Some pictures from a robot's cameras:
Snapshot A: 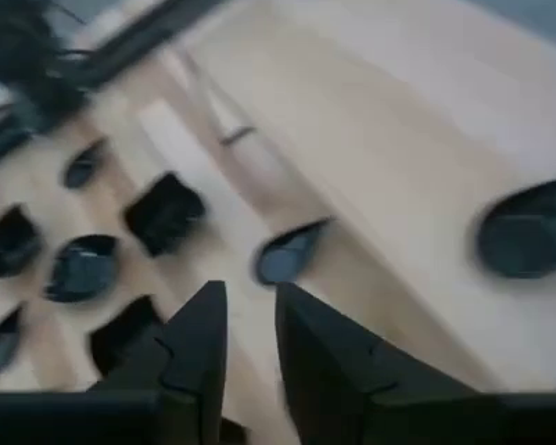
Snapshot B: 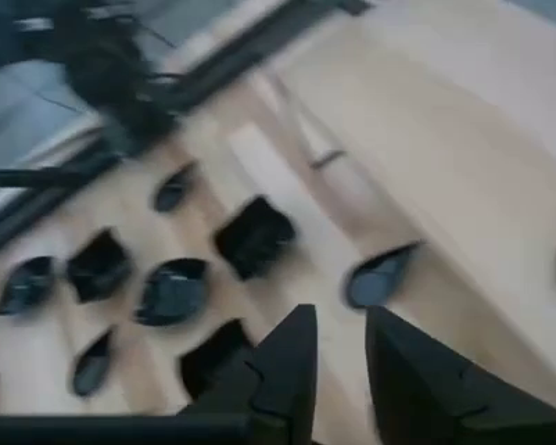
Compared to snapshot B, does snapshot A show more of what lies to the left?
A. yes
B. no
B
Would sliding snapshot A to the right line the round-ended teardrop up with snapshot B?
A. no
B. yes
B
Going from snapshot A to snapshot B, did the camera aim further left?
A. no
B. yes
B
